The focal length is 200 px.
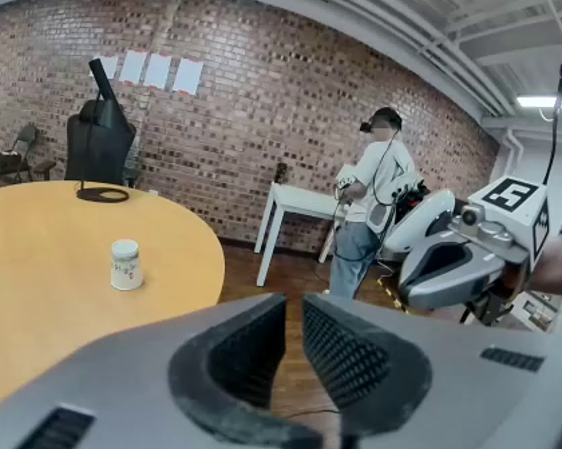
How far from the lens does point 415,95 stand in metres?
1.661

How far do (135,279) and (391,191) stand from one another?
1.090 m

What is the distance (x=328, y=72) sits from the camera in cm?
145.8

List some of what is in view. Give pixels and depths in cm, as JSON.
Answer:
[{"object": "cup", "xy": [127, 265], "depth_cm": 33.9}]

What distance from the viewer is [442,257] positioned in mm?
186

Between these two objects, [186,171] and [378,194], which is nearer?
[378,194]

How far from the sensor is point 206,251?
1.914 ft

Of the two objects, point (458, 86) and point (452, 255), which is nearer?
point (452, 255)

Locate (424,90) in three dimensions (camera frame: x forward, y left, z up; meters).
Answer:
(1.647, -1.612, 1.466)

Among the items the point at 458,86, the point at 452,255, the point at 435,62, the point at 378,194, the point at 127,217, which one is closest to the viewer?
the point at 452,255

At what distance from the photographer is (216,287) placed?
0.456 m

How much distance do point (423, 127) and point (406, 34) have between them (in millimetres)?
1048

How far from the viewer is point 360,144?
1.801m

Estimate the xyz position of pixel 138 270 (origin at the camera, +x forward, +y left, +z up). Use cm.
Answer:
(36.5, 28.8, -10.0)

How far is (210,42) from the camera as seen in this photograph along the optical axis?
1.199 meters

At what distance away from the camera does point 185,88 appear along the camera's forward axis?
1331 mm

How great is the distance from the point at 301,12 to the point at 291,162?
1372 mm

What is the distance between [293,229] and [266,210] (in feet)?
1.214
